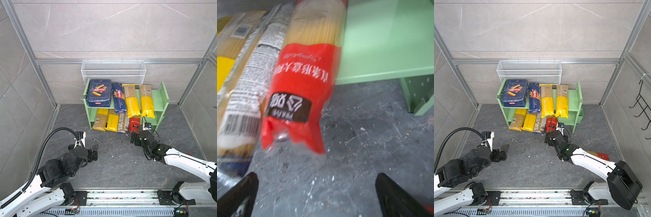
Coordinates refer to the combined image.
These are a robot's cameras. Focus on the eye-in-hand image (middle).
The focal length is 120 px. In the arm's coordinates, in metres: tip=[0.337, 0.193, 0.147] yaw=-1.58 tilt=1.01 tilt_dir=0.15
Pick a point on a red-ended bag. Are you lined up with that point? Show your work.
Red-ended bag: pixel (301, 75)
Spot straight below the gripper: (335, 180)
Gap right in the picture ≈ -0.007 m
Gap up in the picture ≈ 0.077 m
Picture right, in the arm's axes = (cos(yaw), sin(yaw)) = (cos(-1.58), sin(-1.58)) = (-0.009, -1.000)
Picture up, in the arm's axes = (-sin(yaw), cos(yaw)) = (1.000, -0.009)
Move = gap right * picture right + gap up * picture up = -0.007 * (-0.009, -1.000) + 0.077 * (1.000, -0.009) = (0.077, 0.006) m
New position = tip + move = (0.337, 0.193) + (0.077, 0.006) = (0.414, 0.199) m
Distance to move = sqrt(0.077^2 + 0.006^2) = 0.077 m
Lined up (within 0.02 m)? 0.077 >= 0.02, so no
